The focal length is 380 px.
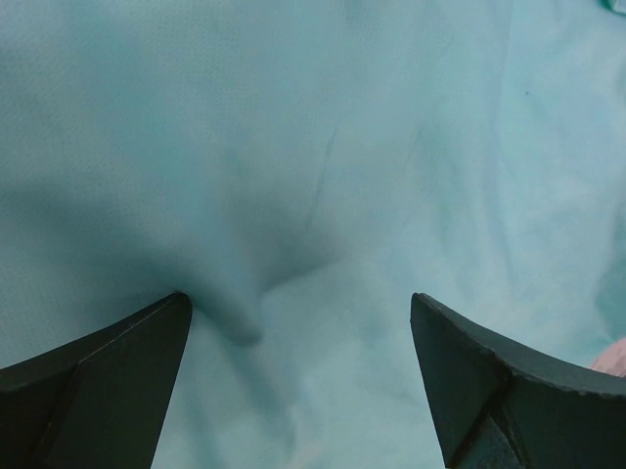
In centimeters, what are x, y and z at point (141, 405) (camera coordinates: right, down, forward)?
(-5.0, 4.7, 10.5)

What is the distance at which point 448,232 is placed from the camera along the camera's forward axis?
21.4cm

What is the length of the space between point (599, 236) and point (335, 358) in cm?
25.1

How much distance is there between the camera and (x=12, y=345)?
0.126m

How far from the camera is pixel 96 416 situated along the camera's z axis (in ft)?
0.276

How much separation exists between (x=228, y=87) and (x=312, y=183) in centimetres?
5.0

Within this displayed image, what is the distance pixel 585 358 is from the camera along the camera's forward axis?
1.241 ft

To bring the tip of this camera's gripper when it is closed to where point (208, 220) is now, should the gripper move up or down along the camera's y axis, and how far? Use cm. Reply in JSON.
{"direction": "up", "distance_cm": 3.1}

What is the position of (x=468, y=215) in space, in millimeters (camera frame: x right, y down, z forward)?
(85, -13, 217)

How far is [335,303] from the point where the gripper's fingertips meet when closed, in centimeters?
4.6

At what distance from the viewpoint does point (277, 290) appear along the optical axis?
0.170 meters

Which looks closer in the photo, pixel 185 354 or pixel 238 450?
pixel 185 354

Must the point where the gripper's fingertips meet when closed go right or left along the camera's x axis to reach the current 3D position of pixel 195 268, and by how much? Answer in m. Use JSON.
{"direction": "left", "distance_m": 0.040}

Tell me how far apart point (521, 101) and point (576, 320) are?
233 millimetres

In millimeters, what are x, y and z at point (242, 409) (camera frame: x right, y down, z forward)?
(-37, 83, 183)

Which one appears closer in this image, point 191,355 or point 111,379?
point 111,379

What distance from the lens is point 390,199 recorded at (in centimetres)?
18.5

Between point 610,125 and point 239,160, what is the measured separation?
26.4 centimetres

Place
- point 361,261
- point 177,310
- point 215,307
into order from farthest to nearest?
point 361,261, point 215,307, point 177,310

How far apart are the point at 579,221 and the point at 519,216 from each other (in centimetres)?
7.8

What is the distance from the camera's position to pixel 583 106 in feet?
0.778

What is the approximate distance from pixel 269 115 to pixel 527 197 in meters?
0.181

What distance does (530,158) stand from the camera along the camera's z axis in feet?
0.748

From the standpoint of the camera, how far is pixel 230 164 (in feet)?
0.464

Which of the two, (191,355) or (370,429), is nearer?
(191,355)

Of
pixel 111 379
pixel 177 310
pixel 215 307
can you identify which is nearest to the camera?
pixel 111 379

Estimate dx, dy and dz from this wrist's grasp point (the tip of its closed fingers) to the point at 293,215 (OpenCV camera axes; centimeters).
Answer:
(-0.3, -3.4, 1.3)
